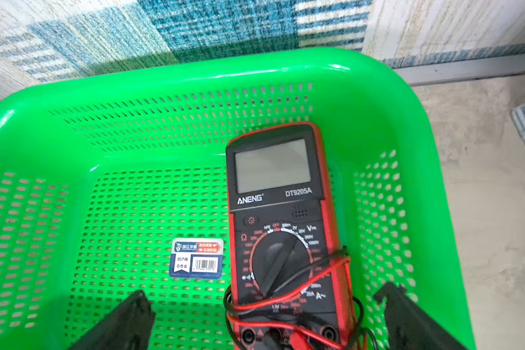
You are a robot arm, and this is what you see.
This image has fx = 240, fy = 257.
**How far in front of the tool tip does the multimeter sit along the gripper's pointing direction, ignoring sideways offset?
a: 33.1 cm b: 8.9 cm c: 17.2 cm d: 63.8 cm**
b

**How much do the fingers need to go left or right to get in line with the multimeter?**
right: 1.2 cm

